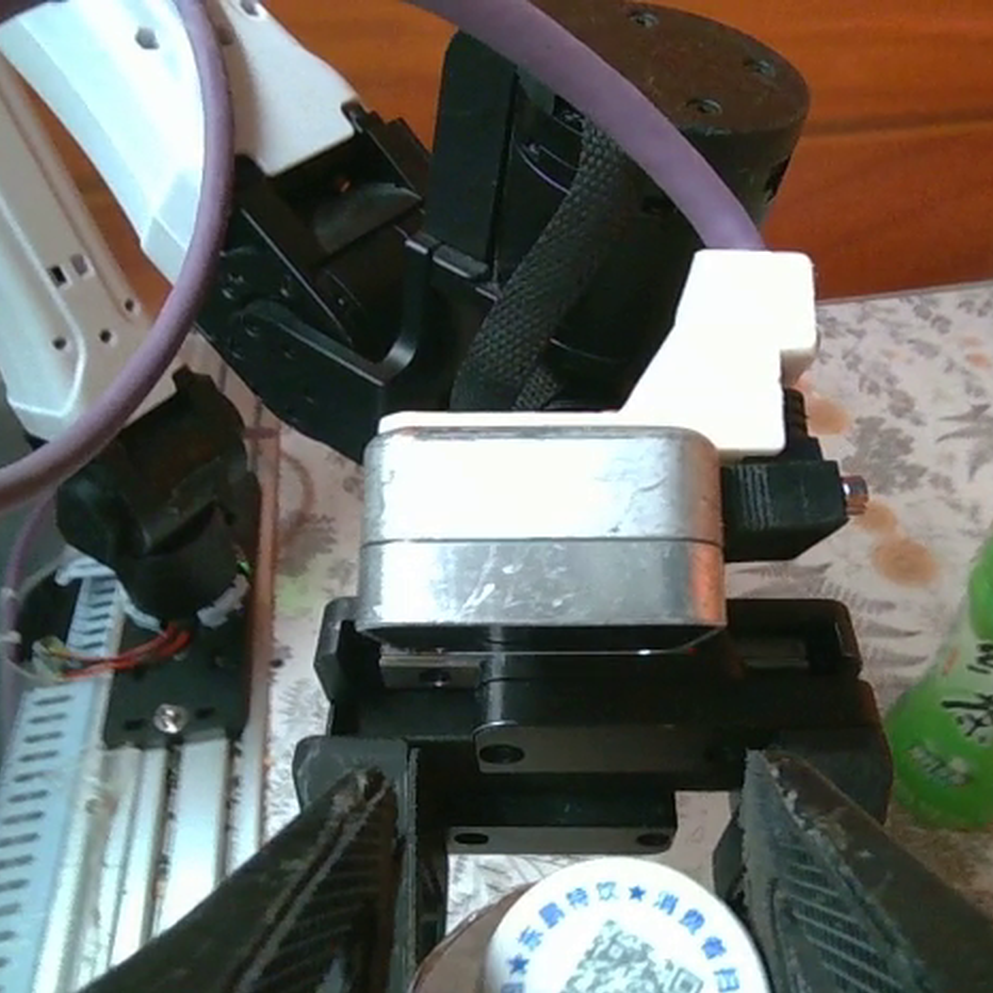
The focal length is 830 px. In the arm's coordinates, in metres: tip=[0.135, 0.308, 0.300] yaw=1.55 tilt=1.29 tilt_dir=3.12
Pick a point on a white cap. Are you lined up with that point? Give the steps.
White cap: at (616, 938)
Going straight down, the gripper lands: below the picture
Offset right in the picture ≈ 0.004 m
Offset up in the picture ≈ -0.018 m, after correcting for the viewing angle (in raw pixels, the point is above the landing spot)
Picture right, in the arm's axes = (cos(yaw), sin(yaw)) = (cos(1.55), sin(1.55)) = (0.021, 1.000)
Picture up, in the arm's axes = (-sin(yaw), cos(yaw)) = (-1.000, 0.021)
Move = offset right · picture right + offset up · picture up = 0.004 · (0.021, 1.000) + (-0.018) · (-1.000, 0.021) = (0.018, 0.004) m
New position = tip + move = (0.135, 0.308) + (0.018, 0.004) = (0.153, 0.312) m
Distance to move = √(0.018² + 0.004²) = 0.018 m
Lined up (within 0.02 m)? 0.018 < 0.02, so yes
